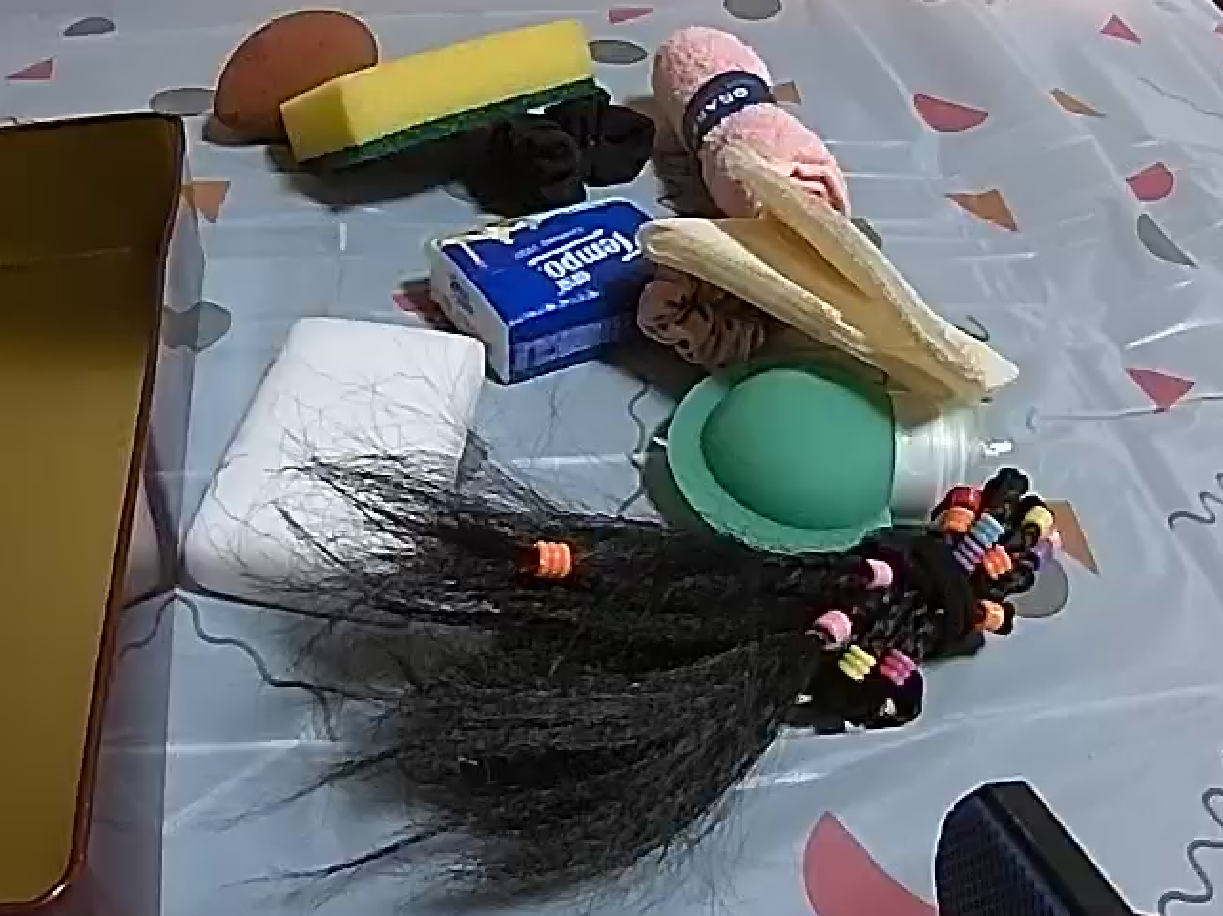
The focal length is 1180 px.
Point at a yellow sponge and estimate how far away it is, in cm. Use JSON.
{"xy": [428, 94], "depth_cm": 39.5}
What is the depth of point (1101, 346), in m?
0.371
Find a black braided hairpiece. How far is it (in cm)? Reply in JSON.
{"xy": [565, 689], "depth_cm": 21.9}
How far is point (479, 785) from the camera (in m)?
0.217
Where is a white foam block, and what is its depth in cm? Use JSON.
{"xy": [342, 388], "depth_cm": 31.5}
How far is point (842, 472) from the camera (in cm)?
28.9
